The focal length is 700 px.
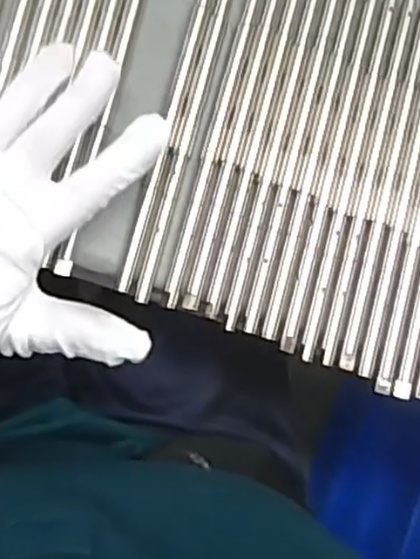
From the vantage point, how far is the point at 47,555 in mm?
231

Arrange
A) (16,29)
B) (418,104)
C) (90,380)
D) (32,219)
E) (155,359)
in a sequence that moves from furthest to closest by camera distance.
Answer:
(90,380) → (155,359) → (418,104) → (16,29) → (32,219)

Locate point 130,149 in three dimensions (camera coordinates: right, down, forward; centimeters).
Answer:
(-3.5, -5.7, 29.8)

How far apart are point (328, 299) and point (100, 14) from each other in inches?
7.01

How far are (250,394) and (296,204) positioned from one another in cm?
18.3

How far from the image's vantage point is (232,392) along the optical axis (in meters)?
0.477

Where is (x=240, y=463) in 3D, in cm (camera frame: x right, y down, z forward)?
(1.8, 11.4, 46.6)

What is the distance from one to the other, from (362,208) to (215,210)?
73mm

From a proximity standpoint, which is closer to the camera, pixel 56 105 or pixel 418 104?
pixel 56 105

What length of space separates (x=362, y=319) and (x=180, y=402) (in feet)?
0.521

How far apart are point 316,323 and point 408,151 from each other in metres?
0.098

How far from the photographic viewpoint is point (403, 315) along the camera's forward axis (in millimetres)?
354

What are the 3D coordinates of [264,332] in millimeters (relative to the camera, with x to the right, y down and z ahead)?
(25, 24, 339)

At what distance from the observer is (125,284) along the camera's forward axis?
32.7 cm

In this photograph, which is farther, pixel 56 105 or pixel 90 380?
pixel 90 380

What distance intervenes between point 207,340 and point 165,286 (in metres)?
0.133

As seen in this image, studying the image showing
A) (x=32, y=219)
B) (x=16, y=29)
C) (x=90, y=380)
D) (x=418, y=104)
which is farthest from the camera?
(x=90, y=380)

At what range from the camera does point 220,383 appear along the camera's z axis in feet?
1.540

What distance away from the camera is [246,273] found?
0.339m

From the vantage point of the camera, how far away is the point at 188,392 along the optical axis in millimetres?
463

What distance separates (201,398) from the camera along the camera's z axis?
466mm

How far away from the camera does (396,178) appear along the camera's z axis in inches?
13.88

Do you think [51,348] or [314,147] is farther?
[314,147]
